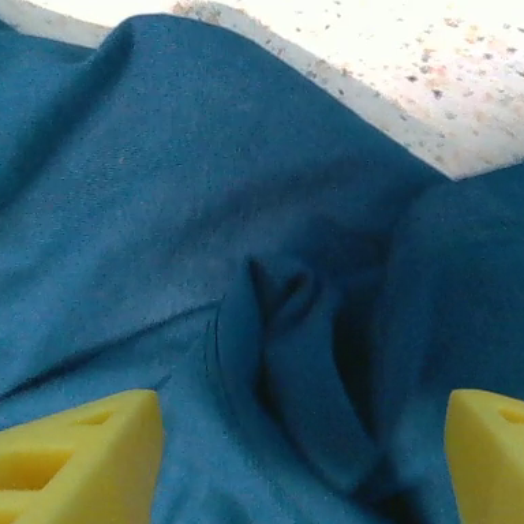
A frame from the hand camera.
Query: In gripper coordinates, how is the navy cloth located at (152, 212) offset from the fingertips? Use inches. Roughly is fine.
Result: Left by 2 inches; up by 0 inches; forward by 2 inches.
